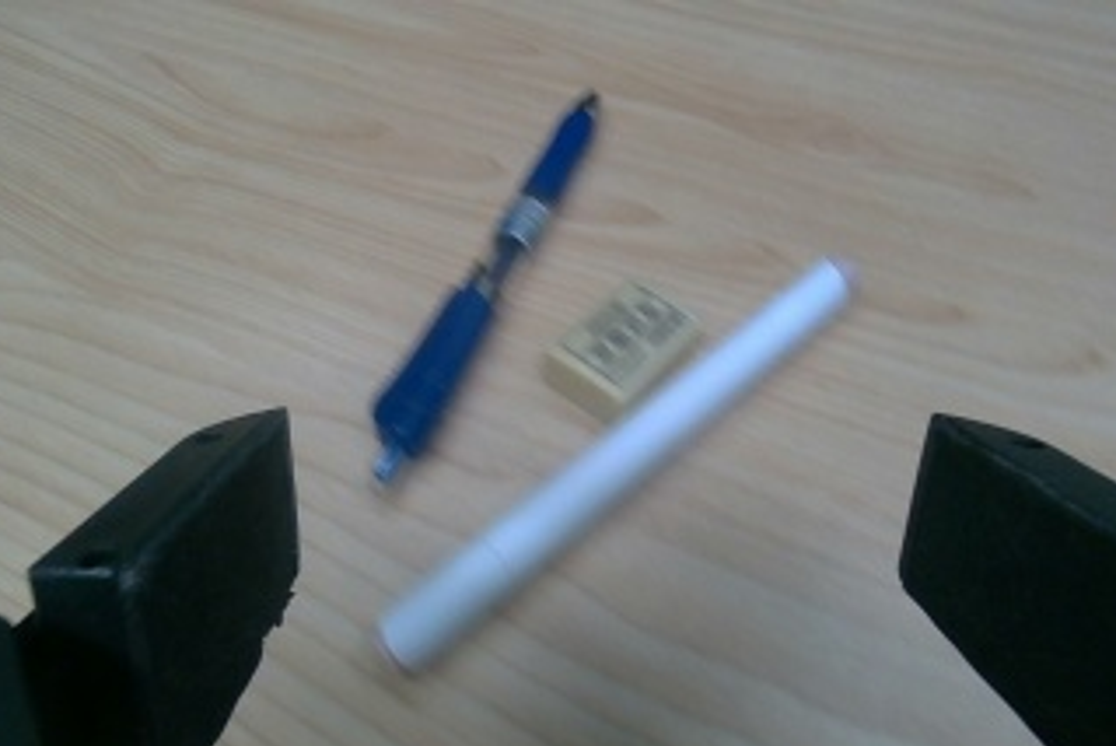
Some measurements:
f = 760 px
If you index the photo as a matrix with rows counted from the top, does the white pen @ (484, 572) sit in an earlier row than the blue pen @ (414, 397)?
=> No.
Sweeping a ruler's edge bottom-to-top across the picture, which object does it meet first, the blue pen @ (414, 397) or the white pen @ (484, 572)?
=> The white pen.
